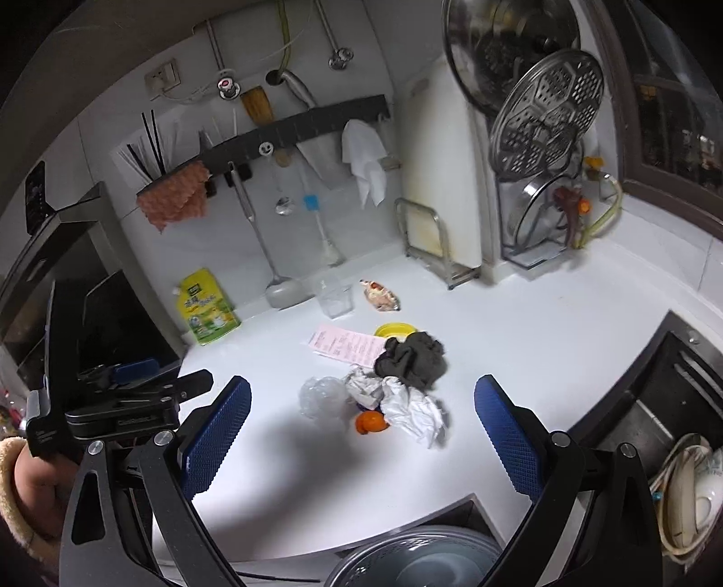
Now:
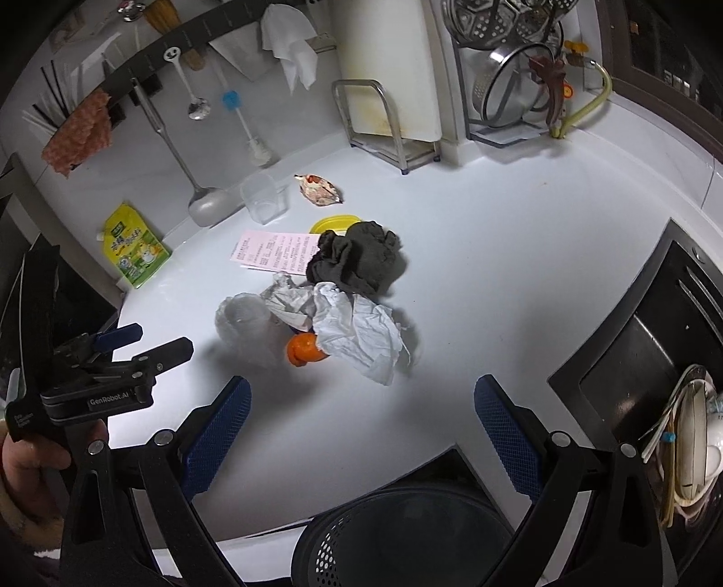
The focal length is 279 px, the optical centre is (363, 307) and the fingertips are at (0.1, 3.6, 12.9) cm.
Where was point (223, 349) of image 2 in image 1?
[300, 415]
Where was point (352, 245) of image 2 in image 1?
[411, 351]
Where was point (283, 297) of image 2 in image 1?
[360, 384]
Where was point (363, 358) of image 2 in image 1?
[416, 430]
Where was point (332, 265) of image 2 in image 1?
[395, 364]
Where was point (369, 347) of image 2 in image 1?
[420, 424]
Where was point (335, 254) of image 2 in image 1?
[397, 356]
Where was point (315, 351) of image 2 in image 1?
[379, 424]
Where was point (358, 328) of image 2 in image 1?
[413, 410]
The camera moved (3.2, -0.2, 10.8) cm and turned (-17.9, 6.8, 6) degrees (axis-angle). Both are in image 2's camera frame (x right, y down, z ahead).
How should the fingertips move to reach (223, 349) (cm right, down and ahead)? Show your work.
In image 1: (300, 415)
Lens distortion: too large to triangulate
Depth by eye ≈ 31.1 cm
Right of the camera ≈ -17.2 cm
Down from the camera ≈ 5.1 cm
From the fingertips = (right, down, depth) − fingertips = (-17.2, 5.1, 31.1) − (0.1, 3.6, 12.9) = (-17.3, 1.5, 18.2) cm
Between the fingers? no
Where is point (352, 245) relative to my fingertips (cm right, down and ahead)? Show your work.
In image 1: (411, 351)
Lens distortion: too large to triangulate
Depth by eye ≈ 28.8 cm
Right of the camera ≈ -1.2 cm
Down from the camera ≈ -6.6 cm
From the fingertips = (right, down, depth) − fingertips = (-1.2, -6.6, 28.8) − (0.1, 3.6, 12.9) = (-1.3, -10.2, 15.9) cm
Between the fingers? no
